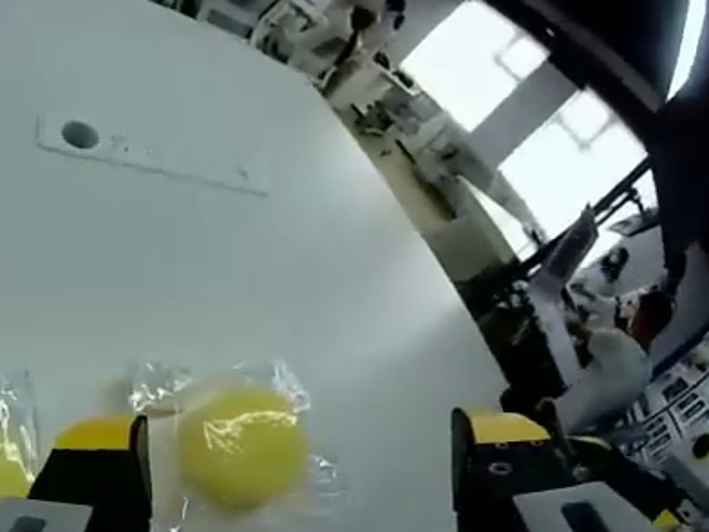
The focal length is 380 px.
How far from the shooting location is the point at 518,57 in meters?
4.42

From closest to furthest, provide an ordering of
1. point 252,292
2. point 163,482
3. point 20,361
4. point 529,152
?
point 20,361 → point 163,482 → point 252,292 → point 529,152

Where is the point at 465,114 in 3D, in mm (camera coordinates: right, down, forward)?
(1588, -2030, 4849)

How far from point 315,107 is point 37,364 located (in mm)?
873

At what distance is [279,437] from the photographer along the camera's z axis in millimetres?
229

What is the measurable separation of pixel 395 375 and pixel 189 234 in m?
0.28

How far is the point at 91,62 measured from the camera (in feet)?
1.17

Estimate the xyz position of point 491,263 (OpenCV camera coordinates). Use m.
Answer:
(0.829, -0.007, 2.219)

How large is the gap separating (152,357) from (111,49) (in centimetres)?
46.7

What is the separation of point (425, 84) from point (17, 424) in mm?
5795

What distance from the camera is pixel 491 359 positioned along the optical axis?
2.349ft

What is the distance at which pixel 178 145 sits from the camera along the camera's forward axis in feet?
1.30

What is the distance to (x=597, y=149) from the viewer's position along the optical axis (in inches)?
156.66

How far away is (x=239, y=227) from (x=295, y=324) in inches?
4.80

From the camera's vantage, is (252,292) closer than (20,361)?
No

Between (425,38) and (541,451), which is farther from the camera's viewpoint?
(425,38)

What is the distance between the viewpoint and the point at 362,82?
3.99 metres

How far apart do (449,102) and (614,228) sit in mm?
3941

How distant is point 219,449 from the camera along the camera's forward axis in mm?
194

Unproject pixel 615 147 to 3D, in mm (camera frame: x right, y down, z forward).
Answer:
(3365, -1376, 3843)

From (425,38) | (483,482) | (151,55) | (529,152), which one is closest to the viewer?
(483,482)

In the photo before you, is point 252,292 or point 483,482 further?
point 252,292

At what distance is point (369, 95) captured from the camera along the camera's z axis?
4363 mm
